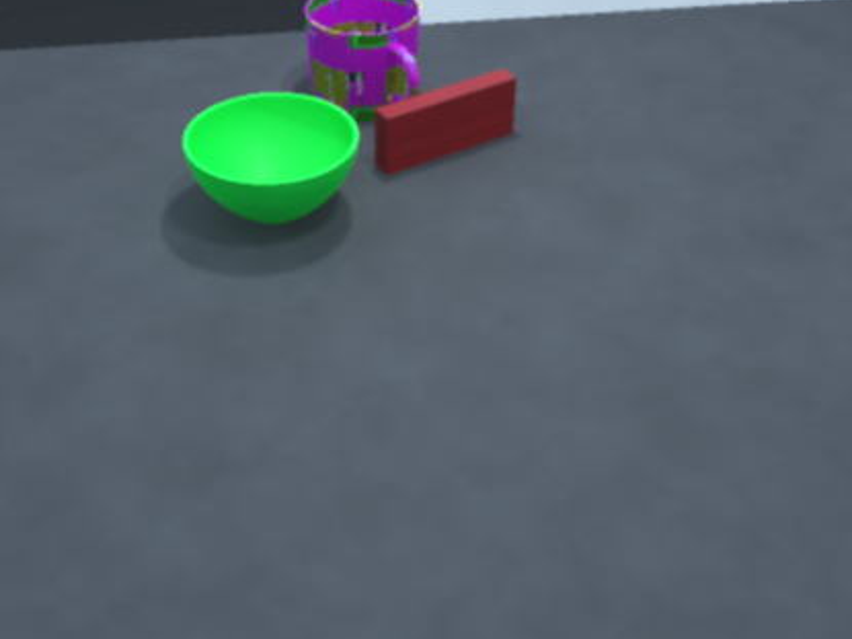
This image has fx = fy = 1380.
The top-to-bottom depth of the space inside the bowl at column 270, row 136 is 58 mm.
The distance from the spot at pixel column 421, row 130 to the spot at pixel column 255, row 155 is 136 mm.
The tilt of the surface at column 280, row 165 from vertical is 46°.
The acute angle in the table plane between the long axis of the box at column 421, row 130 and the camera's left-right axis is 33°.
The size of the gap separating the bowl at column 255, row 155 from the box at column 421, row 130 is 33 mm.
